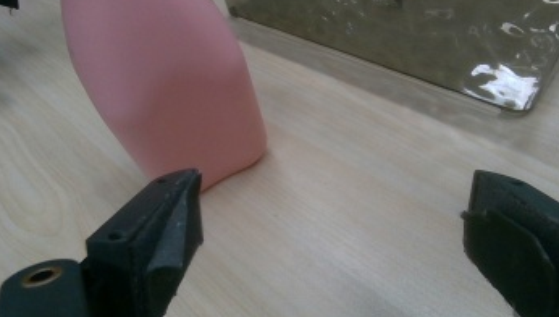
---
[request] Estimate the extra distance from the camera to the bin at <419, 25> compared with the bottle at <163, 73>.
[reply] 5.2 centimeters.
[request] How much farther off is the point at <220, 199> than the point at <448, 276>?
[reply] 4.8 centimeters.
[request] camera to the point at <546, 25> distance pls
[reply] 15.0 centimeters.
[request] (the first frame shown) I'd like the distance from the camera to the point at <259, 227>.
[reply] 17.6 centimeters.
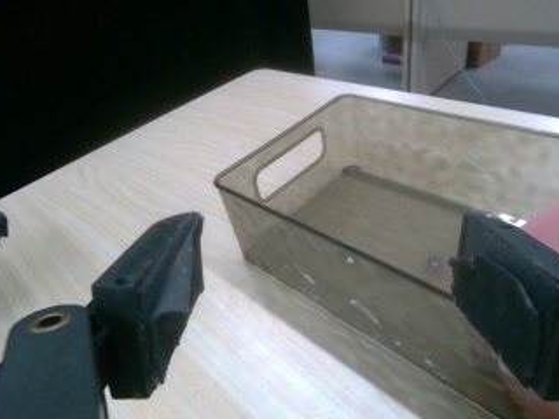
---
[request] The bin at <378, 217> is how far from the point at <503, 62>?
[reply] 229.4 centimeters.
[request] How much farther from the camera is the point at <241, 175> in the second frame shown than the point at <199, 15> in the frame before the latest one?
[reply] 14.0 centimeters.
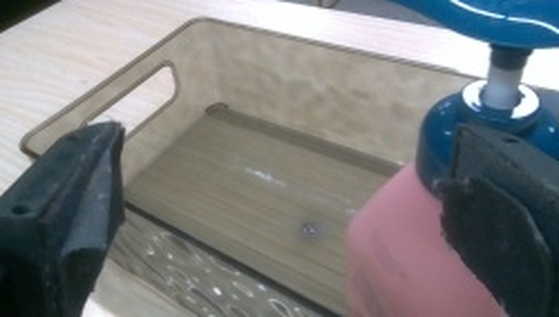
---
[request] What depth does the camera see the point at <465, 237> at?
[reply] 9.7 centimeters.
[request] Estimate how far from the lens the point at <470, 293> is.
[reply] 14.2 centimeters.
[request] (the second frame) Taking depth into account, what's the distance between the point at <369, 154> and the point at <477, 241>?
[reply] 27.4 centimeters.
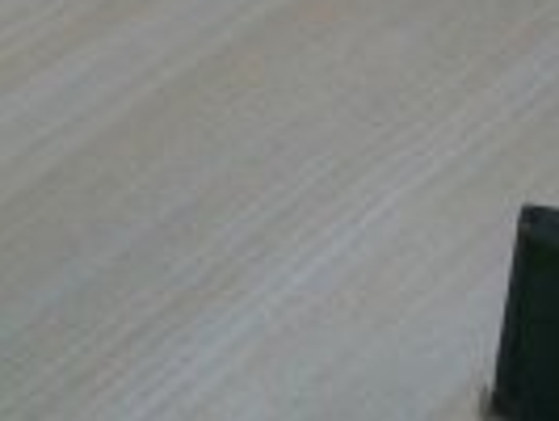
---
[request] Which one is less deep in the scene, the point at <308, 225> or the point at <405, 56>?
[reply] The point at <308, 225>.
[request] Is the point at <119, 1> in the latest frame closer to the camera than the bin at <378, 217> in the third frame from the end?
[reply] Yes.
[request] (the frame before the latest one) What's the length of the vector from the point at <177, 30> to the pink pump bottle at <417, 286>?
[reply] 24.1 centimeters.
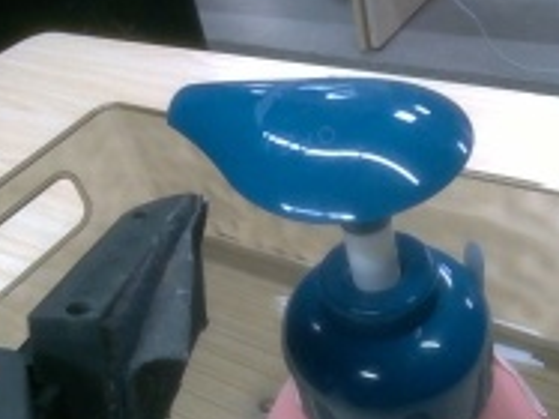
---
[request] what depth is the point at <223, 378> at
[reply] 28.0 centimeters.
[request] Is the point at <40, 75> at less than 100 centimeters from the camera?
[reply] Yes.
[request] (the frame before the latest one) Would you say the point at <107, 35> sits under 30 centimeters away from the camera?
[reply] Yes.
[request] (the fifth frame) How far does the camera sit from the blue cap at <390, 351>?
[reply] 10.5 centimeters.
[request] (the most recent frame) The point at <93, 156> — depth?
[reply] 32.5 centimeters.
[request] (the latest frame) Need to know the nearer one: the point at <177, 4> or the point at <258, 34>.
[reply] The point at <177, 4>.
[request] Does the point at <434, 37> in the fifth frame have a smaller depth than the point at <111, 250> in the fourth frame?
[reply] No.
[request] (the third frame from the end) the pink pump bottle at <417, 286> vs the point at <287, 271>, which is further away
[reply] The point at <287, 271>.
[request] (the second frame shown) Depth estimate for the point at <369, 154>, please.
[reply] 35.4 centimeters.
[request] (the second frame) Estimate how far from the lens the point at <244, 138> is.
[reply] 47.2 centimeters.
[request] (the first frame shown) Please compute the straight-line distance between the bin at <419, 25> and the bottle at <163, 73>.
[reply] 14.1 centimeters.
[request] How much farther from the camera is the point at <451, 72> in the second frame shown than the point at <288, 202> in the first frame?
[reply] 173.1 centimeters.
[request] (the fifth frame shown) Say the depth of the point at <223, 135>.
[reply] 9.5 centimeters.
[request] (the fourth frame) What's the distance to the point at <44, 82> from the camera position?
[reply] 18.7 centimeters.
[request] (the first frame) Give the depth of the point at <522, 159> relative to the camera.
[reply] 17.3 centimeters.
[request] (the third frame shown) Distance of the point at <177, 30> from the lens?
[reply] 32.5 centimeters.
